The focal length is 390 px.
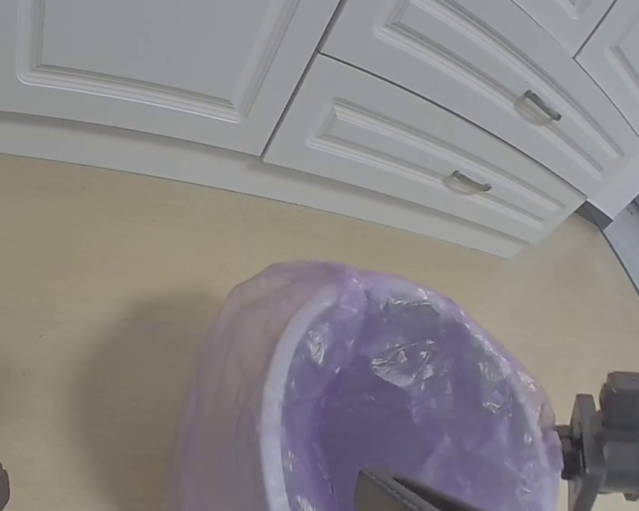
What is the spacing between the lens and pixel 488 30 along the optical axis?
50.4 cm

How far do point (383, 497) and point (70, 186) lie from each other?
21.44 inches

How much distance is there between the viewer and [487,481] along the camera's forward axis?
0.255 m

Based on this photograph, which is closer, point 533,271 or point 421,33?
point 421,33

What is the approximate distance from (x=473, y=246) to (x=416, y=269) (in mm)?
261

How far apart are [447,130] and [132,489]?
2.161 feet

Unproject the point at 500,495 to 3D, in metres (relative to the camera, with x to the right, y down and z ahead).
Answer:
(0.137, 0.158, 0.244)

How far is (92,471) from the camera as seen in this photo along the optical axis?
278 millimetres

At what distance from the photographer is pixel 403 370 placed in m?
0.292

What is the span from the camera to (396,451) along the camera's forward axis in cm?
28.3

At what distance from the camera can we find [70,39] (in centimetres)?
34.9

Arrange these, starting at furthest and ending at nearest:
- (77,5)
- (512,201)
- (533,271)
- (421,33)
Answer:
1. (533,271)
2. (512,201)
3. (421,33)
4. (77,5)

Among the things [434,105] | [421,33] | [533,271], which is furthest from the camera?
[533,271]

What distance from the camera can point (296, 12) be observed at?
42.5 cm

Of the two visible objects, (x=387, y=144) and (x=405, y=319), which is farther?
(x=387, y=144)

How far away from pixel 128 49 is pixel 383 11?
31.0 centimetres

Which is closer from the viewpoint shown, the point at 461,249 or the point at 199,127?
the point at 199,127

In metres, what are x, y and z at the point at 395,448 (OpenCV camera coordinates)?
(0.064, 0.143, 0.283)

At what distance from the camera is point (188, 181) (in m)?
0.589

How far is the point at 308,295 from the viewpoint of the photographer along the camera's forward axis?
225mm

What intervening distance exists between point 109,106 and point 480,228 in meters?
0.798

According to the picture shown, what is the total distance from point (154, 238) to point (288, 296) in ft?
1.094

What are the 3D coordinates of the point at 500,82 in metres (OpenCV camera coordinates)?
(0.288, -0.259, 0.579)
